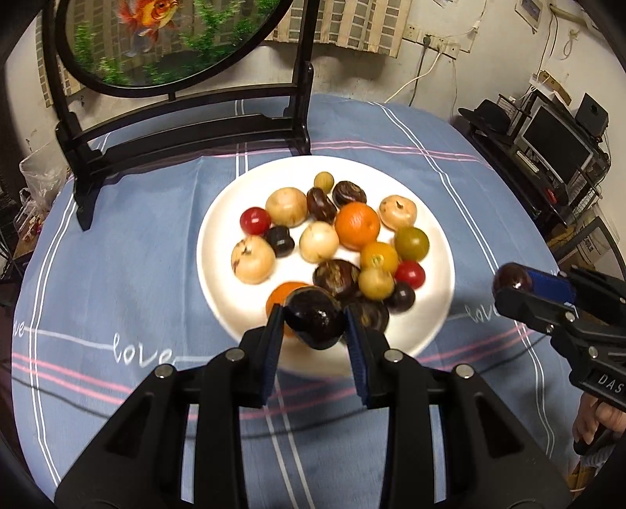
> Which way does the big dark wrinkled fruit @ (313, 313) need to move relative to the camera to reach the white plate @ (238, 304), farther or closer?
Farther
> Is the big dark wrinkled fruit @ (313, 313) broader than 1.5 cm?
Yep
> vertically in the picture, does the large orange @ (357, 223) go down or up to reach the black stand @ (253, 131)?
Up
